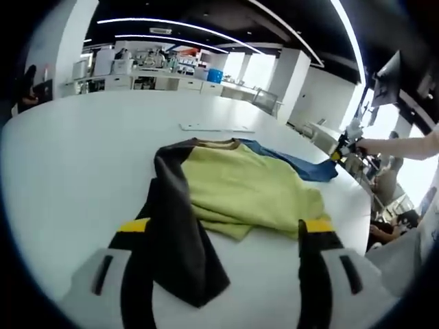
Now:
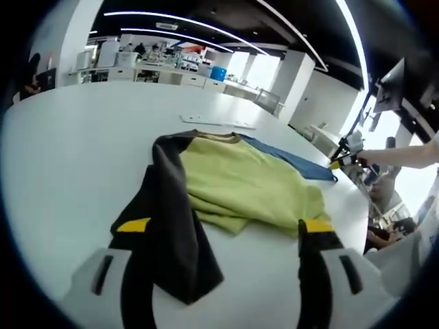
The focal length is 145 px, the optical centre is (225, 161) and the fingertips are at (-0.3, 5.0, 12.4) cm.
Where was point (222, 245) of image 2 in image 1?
[227, 251]
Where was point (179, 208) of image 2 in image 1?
[184, 219]
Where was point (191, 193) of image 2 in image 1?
[195, 203]
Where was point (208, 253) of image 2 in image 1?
[214, 259]
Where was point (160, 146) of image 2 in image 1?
[162, 158]
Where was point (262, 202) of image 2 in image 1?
[263, 207]
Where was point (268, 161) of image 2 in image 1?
[268, 165]
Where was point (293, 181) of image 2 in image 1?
[293, 184]
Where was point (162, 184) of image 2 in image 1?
[166, 197]
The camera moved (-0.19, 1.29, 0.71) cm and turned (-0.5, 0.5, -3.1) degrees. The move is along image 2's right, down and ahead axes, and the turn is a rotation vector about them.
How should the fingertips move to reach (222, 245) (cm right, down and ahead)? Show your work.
Same point in image 1: (227, 251)
Lens distortion: too large to triangulate
Depth by eye ~ 15.6 cm
Right of the camera ~ -0.3 cm
Down from the camera ~ 10.4 cm
Offset = (right, down, depth) - fingertips = (-0.3, 10.4, 15.6) - (-0.3, 5.0, 12.4) = (0.0, 5.4, 3.2) cm
Would the fingertips close on that exact spot? no
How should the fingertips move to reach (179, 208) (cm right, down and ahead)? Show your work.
Same point in image 1: (184, 219)
Lens distortion: small
Without the rotation = (184, 219) rotated by (0.5, -0.5, 3.1) degrees = (180, 215)
Parallax in y = 215 - 208 = 7 px, too small to triangulate
Depth by eye ~ 15.1 cm
Right of the camera ~ -5.1 cm
Down from the camera ~ 5.3 cm
Offset = (right, down, depth) - fingertips = (-5.1, 5.3, 15.1) - (-0.3, 5.0, 12.4) = (-4.8, 0.3, 2.7) cm
Would the fingertips close on that exact spot? no
